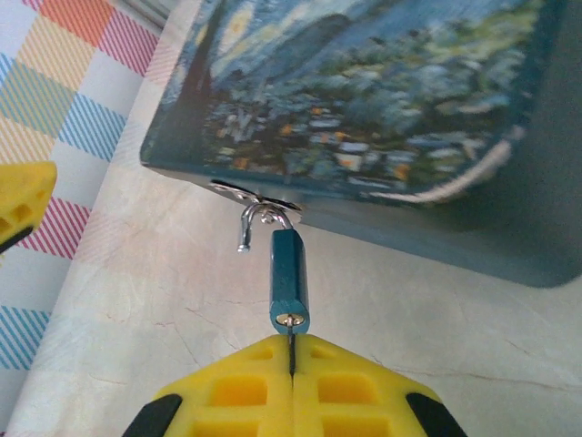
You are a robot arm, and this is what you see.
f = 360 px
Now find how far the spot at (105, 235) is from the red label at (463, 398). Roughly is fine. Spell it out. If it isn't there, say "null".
null
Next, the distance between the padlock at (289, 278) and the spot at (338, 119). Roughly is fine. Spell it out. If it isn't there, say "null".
Forty-five millimetres
